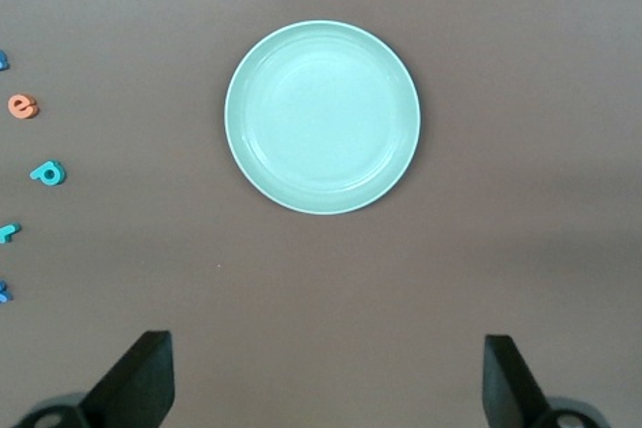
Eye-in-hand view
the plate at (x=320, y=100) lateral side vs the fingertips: left
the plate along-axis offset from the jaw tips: 15.8 inches
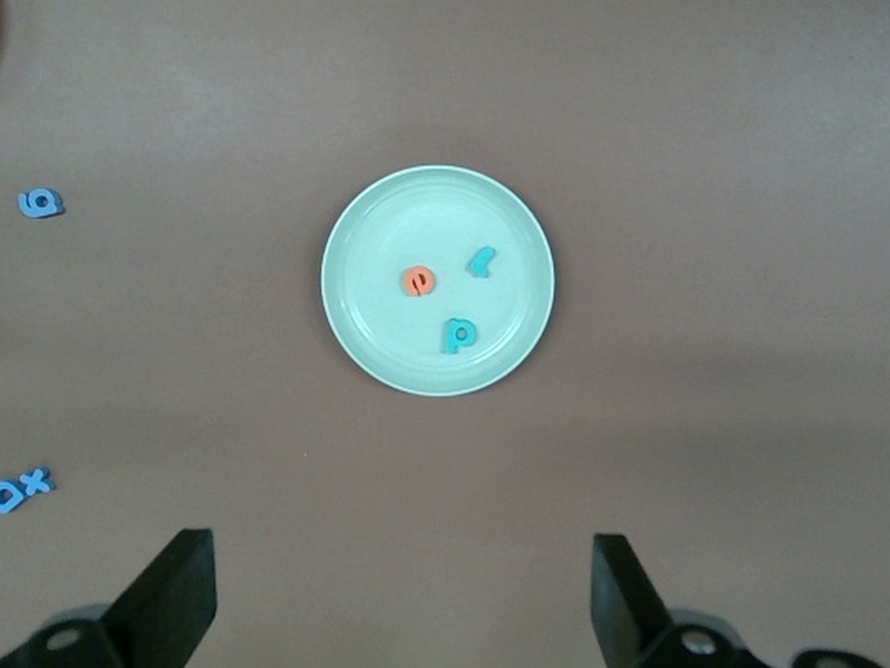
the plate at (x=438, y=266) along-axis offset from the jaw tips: 16.1 inches
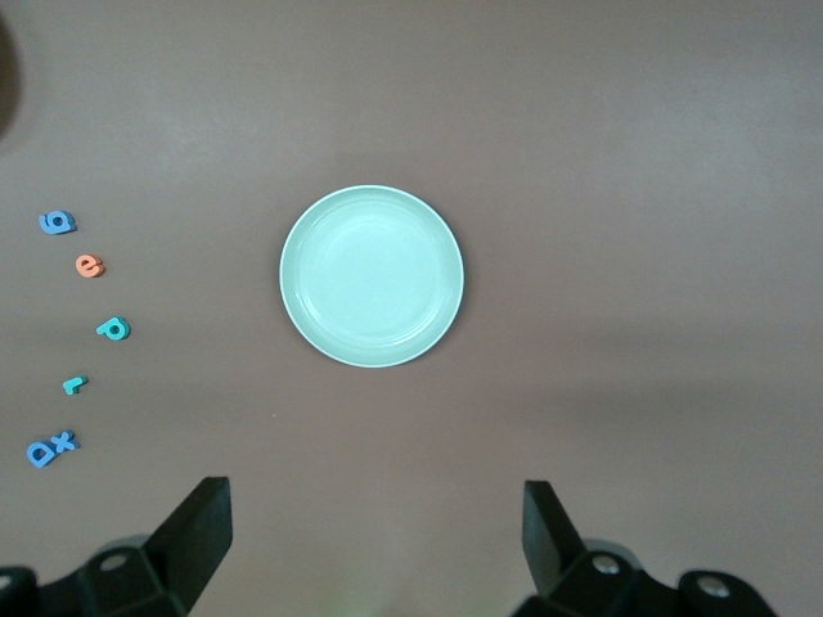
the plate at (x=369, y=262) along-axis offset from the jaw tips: 15.8 inches
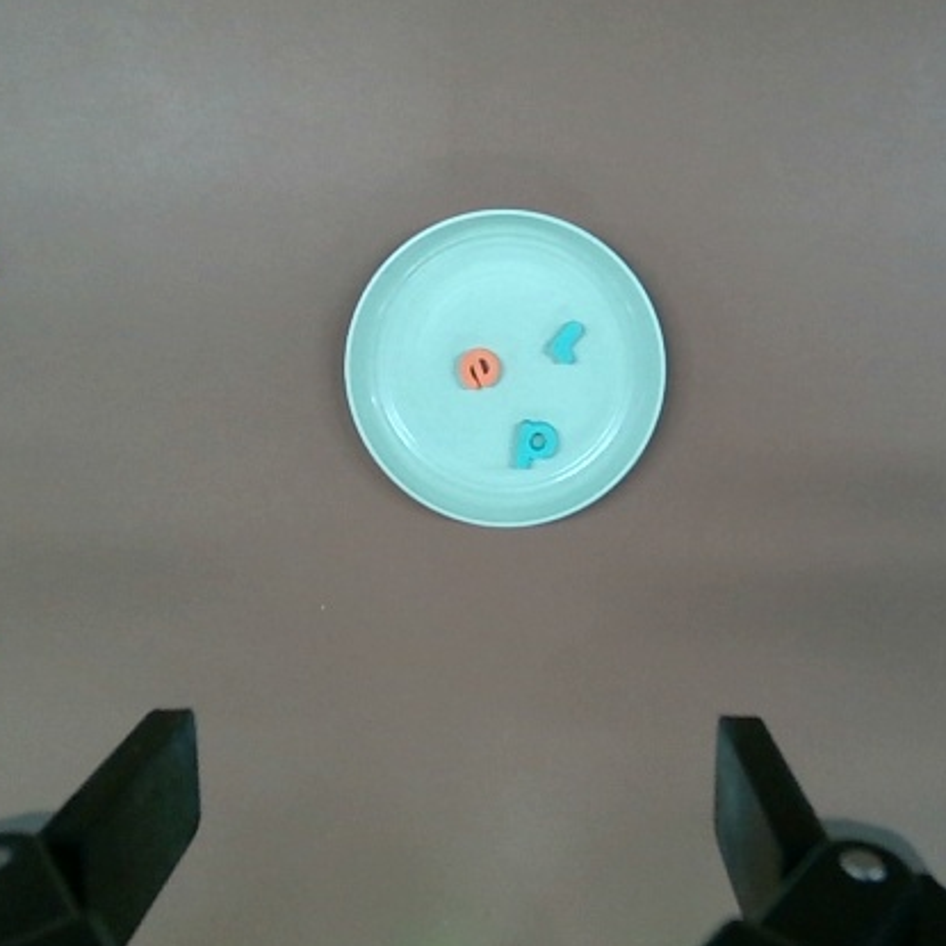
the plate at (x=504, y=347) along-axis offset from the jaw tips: 16.1 inches
